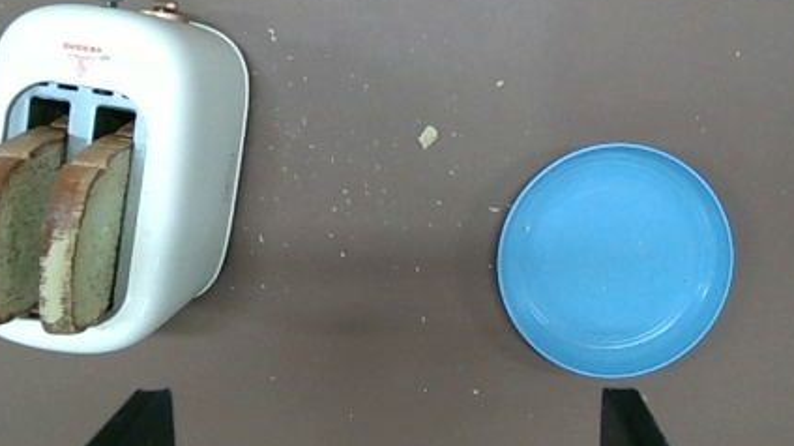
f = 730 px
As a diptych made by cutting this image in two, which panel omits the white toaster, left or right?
Right

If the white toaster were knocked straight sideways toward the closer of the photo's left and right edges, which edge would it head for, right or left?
Left

